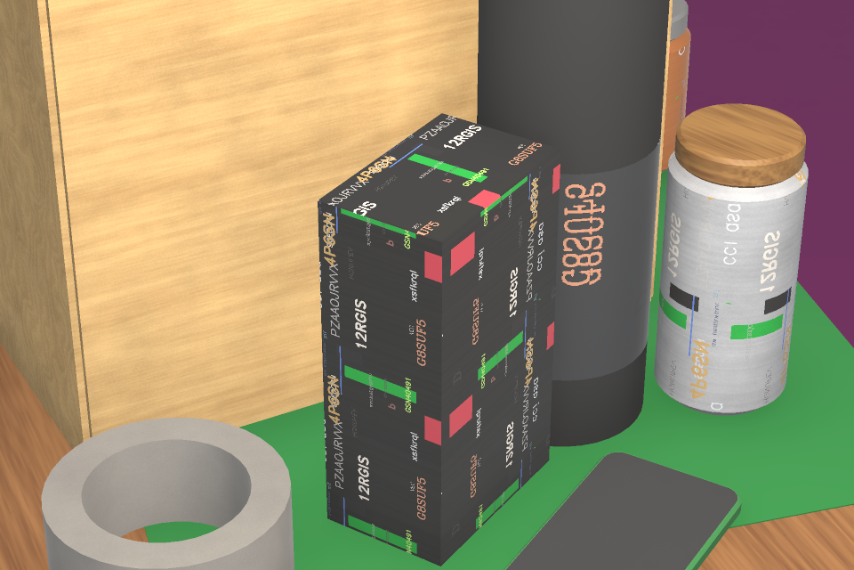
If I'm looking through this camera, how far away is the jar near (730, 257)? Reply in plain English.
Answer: Roughly 40.6 in from the viewpoint.
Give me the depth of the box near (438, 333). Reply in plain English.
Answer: 36.2 in.
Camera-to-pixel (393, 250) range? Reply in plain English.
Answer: Its depth is about 35.9 in.
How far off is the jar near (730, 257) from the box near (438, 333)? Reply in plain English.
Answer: Looks like 7.3 in.
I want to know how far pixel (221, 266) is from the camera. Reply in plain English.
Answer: It's about 40.4 in away.
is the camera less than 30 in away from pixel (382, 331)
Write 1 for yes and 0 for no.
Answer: 0
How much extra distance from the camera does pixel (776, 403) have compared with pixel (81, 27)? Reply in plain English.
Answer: Around 6.6 in deeper.
